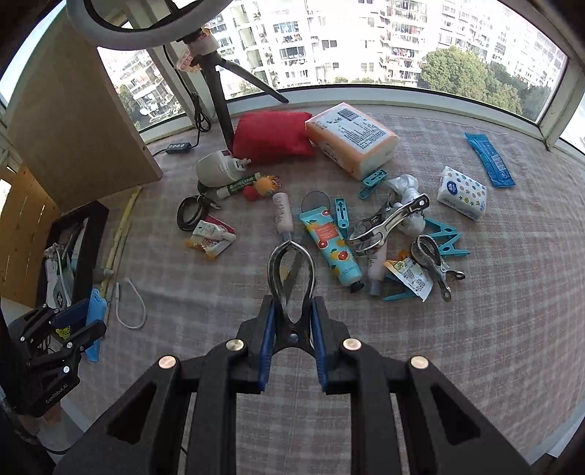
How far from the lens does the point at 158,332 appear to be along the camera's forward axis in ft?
0.874

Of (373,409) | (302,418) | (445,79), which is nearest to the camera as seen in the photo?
(373,409)

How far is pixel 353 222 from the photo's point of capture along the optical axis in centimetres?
27.6

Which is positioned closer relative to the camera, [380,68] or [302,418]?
[302,418]

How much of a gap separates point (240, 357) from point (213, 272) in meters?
0.230

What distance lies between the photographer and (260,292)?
0.869 feet

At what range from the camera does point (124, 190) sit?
39.6cm

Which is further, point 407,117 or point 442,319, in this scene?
point 407,117

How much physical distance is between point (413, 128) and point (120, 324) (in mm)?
610

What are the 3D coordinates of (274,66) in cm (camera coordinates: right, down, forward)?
(-3.6, -33.1, 32.3)

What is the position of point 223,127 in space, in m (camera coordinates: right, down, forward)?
(-0.104, -0.174, 0.293)

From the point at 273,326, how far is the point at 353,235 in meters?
0.176

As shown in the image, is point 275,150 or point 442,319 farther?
point 275,150

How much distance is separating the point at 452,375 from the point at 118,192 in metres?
0.695

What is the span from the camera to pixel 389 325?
8.86 inches

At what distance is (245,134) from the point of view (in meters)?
0.304

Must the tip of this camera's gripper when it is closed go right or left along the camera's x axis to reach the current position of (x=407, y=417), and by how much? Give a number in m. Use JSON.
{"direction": "right", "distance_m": 0.036}

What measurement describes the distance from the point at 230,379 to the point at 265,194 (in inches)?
10.49

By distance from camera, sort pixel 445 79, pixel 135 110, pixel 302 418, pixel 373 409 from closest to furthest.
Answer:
pixel 373 409 < pixel 302 418 < pixel 445 79 < pixel 135 110

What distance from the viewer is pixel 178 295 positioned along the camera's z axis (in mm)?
282

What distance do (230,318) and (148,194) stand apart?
0.981ft

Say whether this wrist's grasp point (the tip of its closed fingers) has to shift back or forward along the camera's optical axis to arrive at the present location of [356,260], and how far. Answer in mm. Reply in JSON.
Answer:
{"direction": "forward", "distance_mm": 129}

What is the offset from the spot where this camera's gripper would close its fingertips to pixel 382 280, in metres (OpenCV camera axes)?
(0.098, 0.004, 0.104)

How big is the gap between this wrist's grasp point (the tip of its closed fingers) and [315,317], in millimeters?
32

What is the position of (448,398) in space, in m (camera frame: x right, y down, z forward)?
(0.048, 0.048, 0.045)

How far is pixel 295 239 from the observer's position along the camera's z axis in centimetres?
28.1

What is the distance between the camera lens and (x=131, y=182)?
380mm
